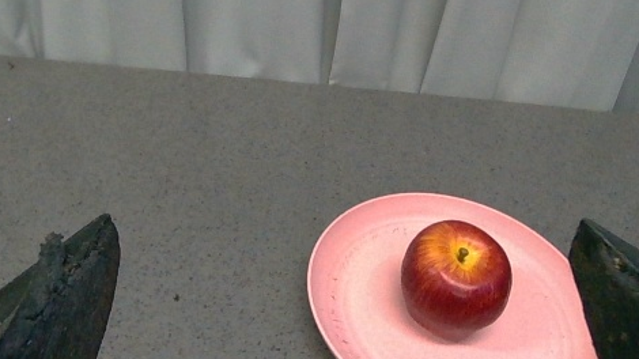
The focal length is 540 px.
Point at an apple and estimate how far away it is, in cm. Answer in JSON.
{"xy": [456, 274], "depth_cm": 38.3}
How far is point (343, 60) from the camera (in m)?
0.732
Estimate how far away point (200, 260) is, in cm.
47.2
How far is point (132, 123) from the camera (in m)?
0.651
